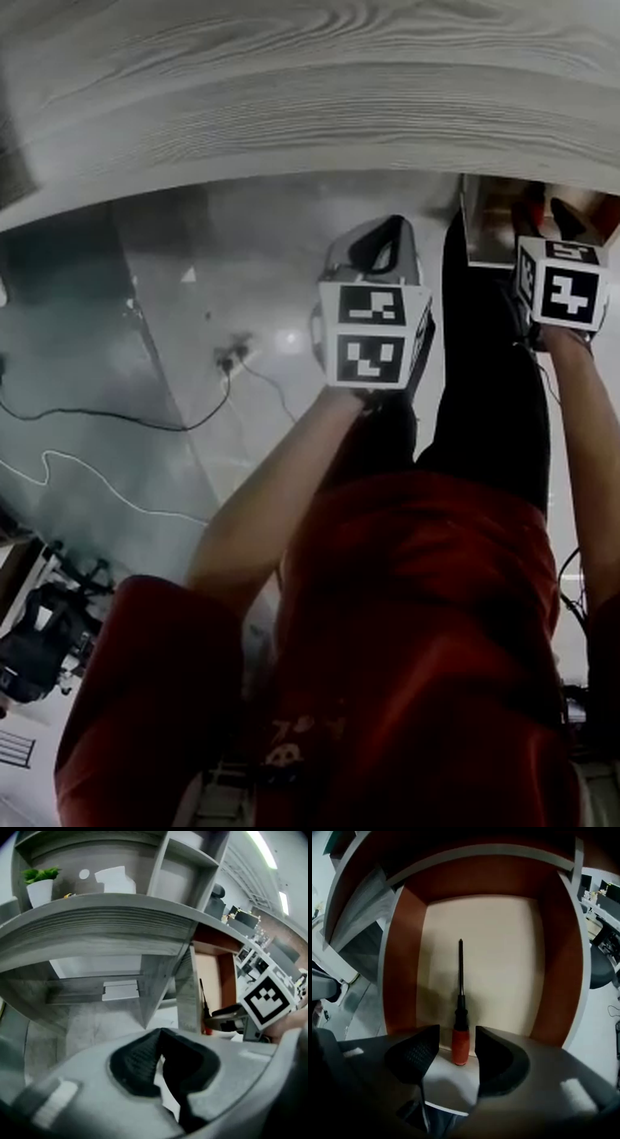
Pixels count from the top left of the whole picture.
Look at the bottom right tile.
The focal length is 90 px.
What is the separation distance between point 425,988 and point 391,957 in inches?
2.33

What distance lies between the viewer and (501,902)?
3.30 inches

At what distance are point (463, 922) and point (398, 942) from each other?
8.4 cm

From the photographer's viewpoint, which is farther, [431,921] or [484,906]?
[431,921]

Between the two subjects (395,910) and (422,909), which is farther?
(422,909)

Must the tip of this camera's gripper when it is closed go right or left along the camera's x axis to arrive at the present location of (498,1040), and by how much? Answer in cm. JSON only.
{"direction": "right", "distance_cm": 4.4}

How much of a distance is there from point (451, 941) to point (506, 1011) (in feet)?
0.34

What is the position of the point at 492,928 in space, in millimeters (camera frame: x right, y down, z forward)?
(30, -62, 91)

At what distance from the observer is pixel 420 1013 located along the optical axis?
12.4 centimetres

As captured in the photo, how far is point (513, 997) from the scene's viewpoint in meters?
0.09

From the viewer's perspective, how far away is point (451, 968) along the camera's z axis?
107 millimetres

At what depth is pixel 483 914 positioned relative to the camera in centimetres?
9.1

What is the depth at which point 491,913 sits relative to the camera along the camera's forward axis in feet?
0.29

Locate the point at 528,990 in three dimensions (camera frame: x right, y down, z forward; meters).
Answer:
(0.067, 0.006, 0.090)

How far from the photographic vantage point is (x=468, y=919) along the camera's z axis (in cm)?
9.5

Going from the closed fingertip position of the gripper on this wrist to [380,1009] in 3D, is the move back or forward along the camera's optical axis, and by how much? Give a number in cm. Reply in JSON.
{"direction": "back", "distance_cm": 2.4}

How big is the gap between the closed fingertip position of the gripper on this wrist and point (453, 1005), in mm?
25

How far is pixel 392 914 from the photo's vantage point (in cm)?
7.3

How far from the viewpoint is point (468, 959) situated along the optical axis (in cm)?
10.1

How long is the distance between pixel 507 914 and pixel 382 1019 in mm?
197

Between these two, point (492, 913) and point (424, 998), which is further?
point (424, 998)

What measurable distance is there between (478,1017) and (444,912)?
0.14 m

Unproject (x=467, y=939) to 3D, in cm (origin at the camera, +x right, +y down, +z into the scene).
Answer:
(0.2, -5.2, 9.9)

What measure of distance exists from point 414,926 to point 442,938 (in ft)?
0.15

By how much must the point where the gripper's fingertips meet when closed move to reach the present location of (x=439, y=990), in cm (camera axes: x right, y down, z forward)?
(-1.6, -4.4, 0.6)
